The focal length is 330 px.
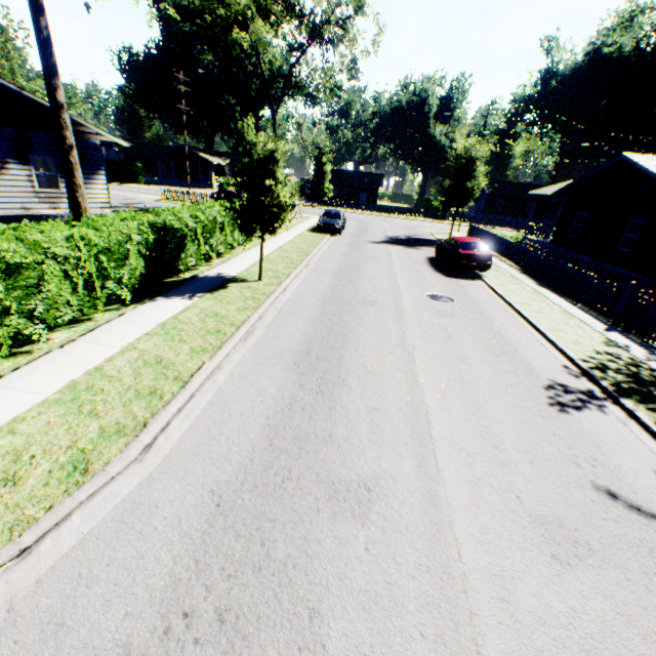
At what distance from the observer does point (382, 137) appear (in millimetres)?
66625

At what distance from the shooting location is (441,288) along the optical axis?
14.4 meters

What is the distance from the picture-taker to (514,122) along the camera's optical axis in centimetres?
7288

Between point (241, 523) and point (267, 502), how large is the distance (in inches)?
15.4

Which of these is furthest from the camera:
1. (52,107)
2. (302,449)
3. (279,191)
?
(52,107)

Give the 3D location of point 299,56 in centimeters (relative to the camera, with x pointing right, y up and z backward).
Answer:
(-238, 2285, -2764)

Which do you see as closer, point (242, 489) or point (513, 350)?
point (242, 489)

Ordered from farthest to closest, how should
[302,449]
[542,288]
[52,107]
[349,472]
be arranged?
[542,288] > [52,107] > [302,449] > [349,472]

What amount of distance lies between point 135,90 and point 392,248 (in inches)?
2581

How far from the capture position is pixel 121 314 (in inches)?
340

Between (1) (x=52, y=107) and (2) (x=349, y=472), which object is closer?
(2) (x=349, y=472)

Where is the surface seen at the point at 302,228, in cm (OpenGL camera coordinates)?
(-202, 803, -2634)

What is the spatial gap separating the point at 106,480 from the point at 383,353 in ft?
19.9

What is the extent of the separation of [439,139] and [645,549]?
60422 mm

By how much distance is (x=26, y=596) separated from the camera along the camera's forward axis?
3.09 meters

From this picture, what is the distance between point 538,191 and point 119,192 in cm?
4357

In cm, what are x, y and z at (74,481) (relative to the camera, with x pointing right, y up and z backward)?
(-319, -193, -412)

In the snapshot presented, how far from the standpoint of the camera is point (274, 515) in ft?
13.4

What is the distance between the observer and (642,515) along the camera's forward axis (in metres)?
4.64

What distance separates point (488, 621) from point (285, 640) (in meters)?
2.01

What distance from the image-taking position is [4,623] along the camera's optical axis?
289 centimetres

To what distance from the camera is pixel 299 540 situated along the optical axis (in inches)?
150

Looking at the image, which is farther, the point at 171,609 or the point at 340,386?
the point at 340,386
